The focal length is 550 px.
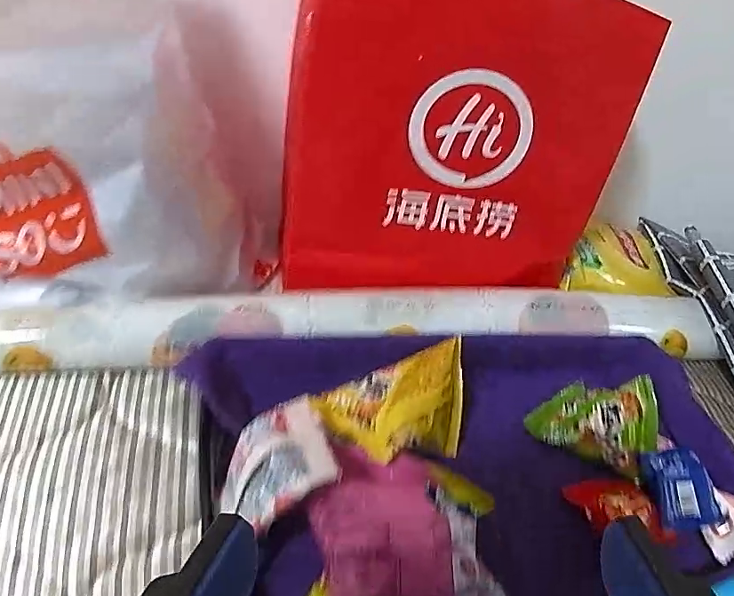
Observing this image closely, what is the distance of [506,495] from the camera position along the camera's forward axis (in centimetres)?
29.2

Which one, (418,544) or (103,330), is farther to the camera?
(103,330)

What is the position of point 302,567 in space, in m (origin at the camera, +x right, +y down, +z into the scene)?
(-0.034, 0.129, 0.241)

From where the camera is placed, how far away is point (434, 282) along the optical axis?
16.16 inches

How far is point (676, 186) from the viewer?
52.4cm

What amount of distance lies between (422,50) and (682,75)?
0.997 feet

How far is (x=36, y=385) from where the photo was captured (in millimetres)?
311

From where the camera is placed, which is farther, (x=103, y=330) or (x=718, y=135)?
(x=718, y=135)

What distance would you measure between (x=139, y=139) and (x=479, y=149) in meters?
0.21

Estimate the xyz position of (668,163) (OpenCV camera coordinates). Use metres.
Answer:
(0.312, -0.153, 0.505)

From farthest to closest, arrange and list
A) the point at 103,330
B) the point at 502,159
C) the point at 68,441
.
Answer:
the point at 502,159, the point at 103,330, the point at 68,441

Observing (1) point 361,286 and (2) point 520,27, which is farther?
(1) point 361,286

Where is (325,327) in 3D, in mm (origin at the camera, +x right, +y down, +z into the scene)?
(-26, 18, 339)

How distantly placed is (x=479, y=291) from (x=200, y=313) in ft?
0.63

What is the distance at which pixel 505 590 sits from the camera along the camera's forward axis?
24.1cm

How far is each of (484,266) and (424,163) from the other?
0.323 feet

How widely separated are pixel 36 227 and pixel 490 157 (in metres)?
0.29

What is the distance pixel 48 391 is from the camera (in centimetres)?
31.0

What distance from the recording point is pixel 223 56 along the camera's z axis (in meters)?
0.38

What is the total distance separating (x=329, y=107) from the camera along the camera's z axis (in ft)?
1.06

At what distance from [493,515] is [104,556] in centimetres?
21.2

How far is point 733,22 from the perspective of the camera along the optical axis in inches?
15.62

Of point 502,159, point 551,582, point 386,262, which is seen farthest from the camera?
point 386,262
